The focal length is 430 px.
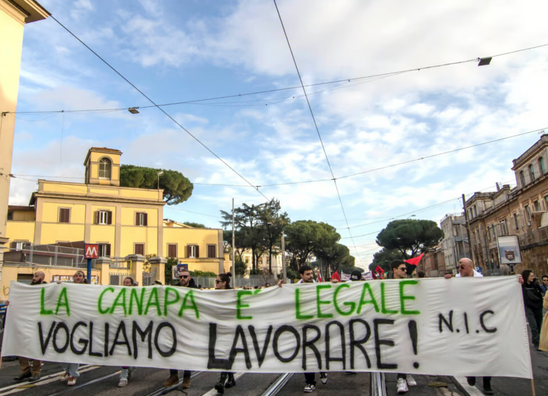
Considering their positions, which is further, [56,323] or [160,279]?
[160,279]

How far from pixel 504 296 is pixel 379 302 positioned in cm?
152

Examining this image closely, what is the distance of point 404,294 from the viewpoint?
5512mm

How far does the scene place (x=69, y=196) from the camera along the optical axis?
1436 inches

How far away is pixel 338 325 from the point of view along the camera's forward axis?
551 centimetres

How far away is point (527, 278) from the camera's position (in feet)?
30.0

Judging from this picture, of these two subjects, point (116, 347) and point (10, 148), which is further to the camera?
point (10, 148)

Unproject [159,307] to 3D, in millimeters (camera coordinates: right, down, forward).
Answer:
(-1665, 1595, 6173)

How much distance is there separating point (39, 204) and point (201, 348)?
34.9m

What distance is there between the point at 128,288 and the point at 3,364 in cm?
498

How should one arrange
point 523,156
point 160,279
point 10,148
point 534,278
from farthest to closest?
1. point 523,156
2. point 160,279
3. point 10,148
4. point 534,278

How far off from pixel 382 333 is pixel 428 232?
70114 mm

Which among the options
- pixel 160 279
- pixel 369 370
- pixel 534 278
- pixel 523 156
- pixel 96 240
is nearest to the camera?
pixel 369 370

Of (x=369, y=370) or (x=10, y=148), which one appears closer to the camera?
(x=369, y=370)

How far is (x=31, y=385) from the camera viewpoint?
6586 millimetres

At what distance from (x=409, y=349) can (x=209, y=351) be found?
2.60 metres

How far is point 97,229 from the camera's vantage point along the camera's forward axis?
122ft

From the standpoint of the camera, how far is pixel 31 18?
19424mm

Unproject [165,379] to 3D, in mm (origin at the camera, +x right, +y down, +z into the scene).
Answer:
(-1739, 2922, 6797)

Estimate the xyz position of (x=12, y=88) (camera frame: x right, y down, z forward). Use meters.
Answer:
(-10.81, -4.52, 17.90)

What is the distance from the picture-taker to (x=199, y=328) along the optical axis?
5.87 meters

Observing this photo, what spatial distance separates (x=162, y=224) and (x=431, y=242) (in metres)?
48.9

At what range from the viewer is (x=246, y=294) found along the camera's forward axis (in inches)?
231
